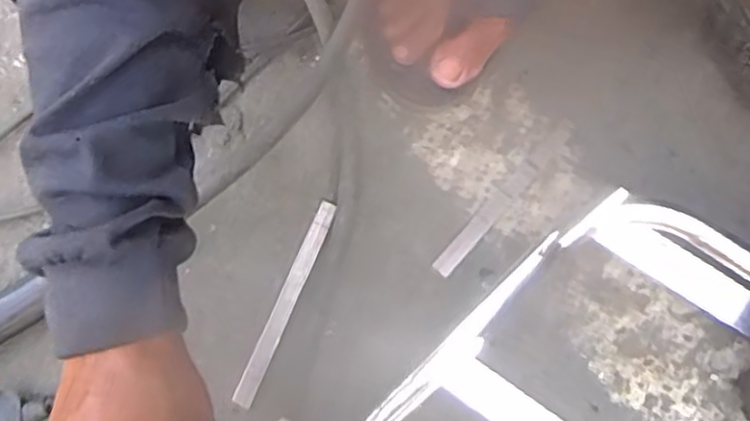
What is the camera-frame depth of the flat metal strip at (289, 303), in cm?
45.8
